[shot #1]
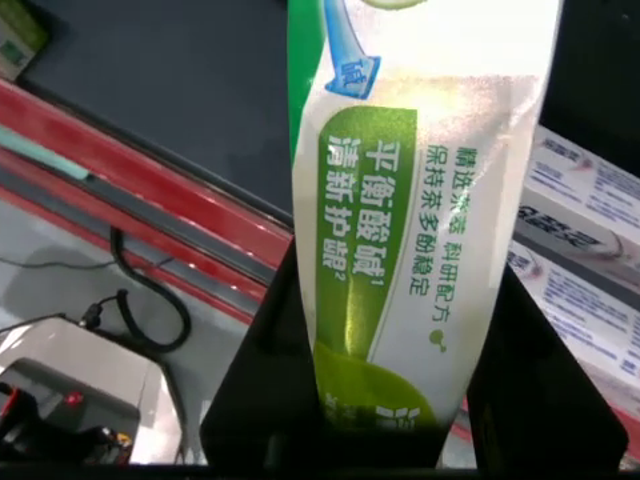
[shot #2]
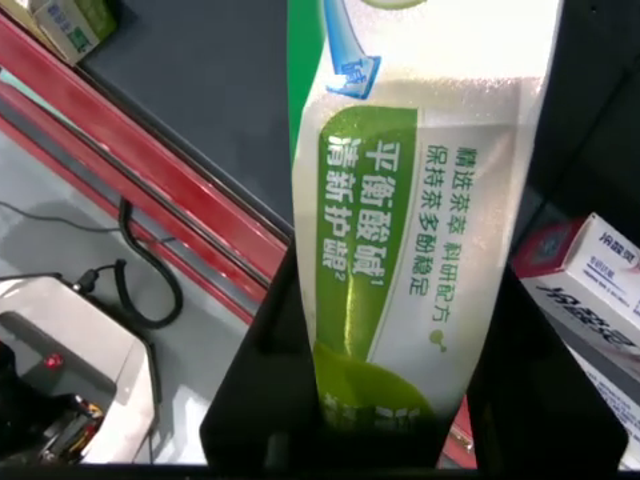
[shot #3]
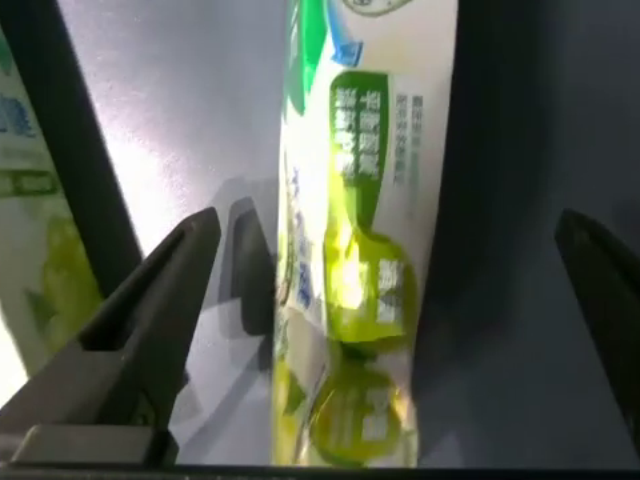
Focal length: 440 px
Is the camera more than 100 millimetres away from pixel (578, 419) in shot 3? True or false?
true
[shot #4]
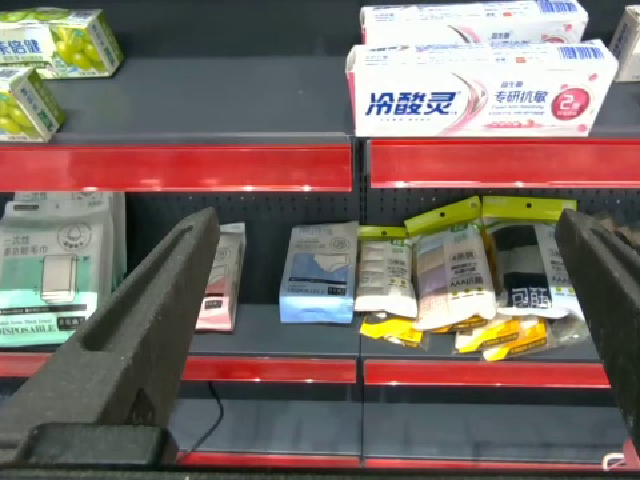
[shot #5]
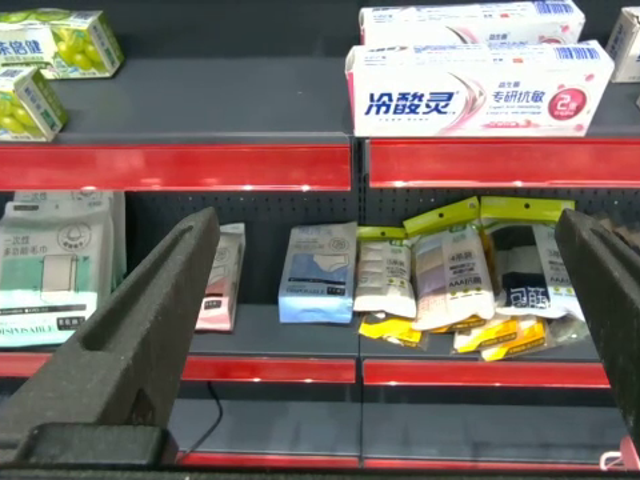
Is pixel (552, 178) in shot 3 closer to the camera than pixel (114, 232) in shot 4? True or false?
true
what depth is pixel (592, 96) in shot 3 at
~177 millimetres
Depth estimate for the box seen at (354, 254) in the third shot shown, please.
~109 millimetres
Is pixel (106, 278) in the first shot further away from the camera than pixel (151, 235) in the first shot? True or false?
true
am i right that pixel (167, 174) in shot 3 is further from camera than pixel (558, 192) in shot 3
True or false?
false
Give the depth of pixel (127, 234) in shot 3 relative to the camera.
~156 millimetres
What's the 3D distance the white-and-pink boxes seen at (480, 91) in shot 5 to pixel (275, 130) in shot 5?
~163 millimetres
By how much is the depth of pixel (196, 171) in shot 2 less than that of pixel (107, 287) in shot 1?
876 millimetres
